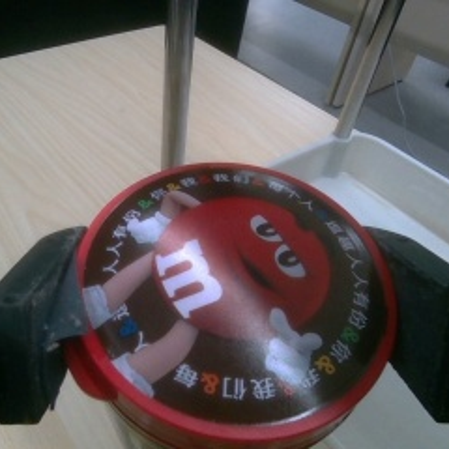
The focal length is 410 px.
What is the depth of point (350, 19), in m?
1.60
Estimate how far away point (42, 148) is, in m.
0.40
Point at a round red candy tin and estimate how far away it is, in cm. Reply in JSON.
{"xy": [232, 350], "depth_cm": 7.2}
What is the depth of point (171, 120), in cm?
19.2
